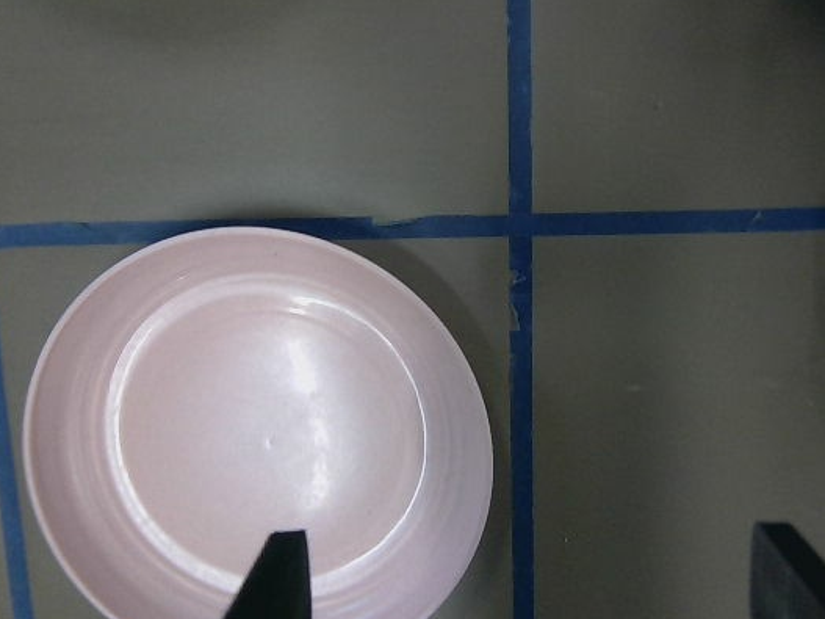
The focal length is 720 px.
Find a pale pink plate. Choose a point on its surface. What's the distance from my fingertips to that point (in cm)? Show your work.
Where the fingertips would meet: pixel (525, 543), depth ≈ 16.0 cm
Pale pink plate: pixel (243, 383), depth ≈ 29.0 cm
Forward = object depth − fingertip depth = 29.0 − 16.0 = 13.0 cm
Right of the fingertips ≈ -10.3 cm
Down from the fingertips ≈ -1.7 cm
Distance = √(forward² + right² + down²) = √(13.0² + (-10.3)² + (-1.7)²) = 16.7 cm
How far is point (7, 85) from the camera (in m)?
0.27
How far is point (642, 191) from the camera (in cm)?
27.8
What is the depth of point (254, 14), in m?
0.27
